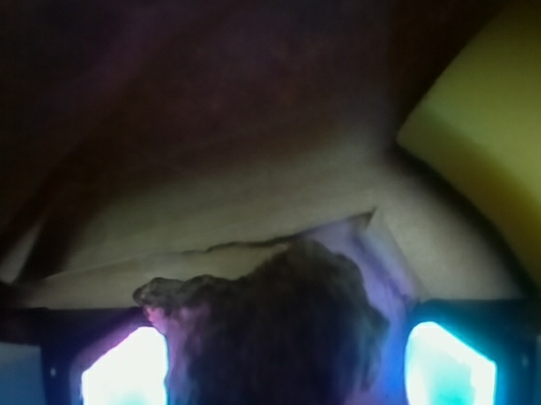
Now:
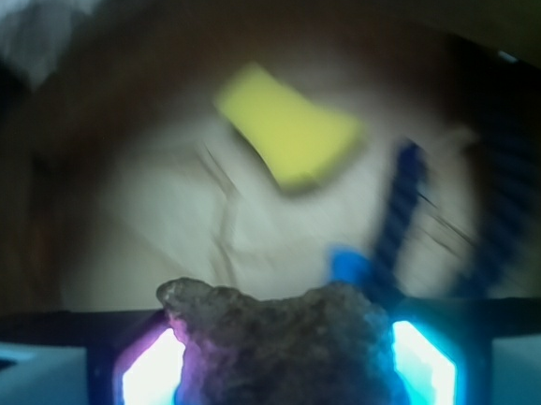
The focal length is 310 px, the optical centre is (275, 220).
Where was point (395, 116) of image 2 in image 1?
out of view
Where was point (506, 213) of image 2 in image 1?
out of view
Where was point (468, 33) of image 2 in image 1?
out of view
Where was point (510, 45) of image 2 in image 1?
out of view
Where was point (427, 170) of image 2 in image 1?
out of view
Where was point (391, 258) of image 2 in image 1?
out of view
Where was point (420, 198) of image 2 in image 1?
out of view
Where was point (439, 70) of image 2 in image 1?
out of view
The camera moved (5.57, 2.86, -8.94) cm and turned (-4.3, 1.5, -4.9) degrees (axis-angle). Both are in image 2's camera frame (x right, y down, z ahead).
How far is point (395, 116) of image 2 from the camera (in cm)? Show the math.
Same point in image 1: out of view, so can't triangulate
Estimated depth ≈ 15.0 cm
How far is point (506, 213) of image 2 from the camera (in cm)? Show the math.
Same point in image 1: out of view, so can't triangulate
Estimated depth ≈ 12.3 cm
